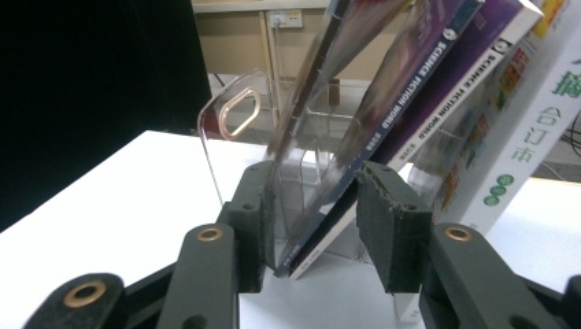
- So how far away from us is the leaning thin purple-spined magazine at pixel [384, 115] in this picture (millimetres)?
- About 149 millimetres
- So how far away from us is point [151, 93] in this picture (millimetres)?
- About 1532 millimetres
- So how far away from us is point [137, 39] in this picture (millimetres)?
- About 1340 millimetres
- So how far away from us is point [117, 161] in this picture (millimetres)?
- About 494 millimetres
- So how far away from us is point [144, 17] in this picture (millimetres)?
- About 1283 millimetres
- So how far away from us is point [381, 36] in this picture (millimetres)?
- About 1345 millimetres
